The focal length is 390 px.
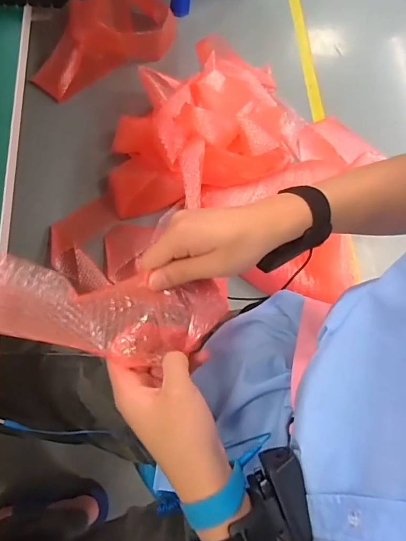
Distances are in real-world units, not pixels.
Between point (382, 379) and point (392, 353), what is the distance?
2.1 centimetres

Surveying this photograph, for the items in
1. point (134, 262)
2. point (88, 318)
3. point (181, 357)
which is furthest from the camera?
point (134, 262)

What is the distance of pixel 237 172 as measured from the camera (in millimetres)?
1052

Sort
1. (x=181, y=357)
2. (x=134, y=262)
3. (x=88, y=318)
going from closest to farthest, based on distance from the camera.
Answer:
(x=181, y=357)
(x=88, y=318)
(x=134, y=262)

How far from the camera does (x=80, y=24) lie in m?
1.20

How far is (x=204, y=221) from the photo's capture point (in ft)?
1.14

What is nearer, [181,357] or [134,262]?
[181,357]

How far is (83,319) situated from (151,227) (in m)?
0.79

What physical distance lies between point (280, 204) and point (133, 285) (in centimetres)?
16.2

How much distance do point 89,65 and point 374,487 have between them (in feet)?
4.65

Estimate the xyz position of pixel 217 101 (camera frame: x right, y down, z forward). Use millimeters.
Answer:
(38, -545, 1170)

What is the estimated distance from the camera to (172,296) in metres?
0.37

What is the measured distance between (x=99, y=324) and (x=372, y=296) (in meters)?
0.25

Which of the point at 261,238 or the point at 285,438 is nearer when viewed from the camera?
the point at 261,238

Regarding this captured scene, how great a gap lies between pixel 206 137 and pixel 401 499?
35.85 inches

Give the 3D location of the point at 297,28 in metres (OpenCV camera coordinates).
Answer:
(0.333, -0.889, 1.337)

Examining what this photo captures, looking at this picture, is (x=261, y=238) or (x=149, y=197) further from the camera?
(x=149, y=197)

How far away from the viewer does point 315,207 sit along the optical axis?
38.7 cm

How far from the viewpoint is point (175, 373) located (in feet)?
1.11

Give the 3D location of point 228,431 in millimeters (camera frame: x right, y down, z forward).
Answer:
(23, 165, 435)

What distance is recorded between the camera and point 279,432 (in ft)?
1.39

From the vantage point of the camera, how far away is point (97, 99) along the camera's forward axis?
1174mm

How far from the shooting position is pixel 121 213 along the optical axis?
3.753 feet
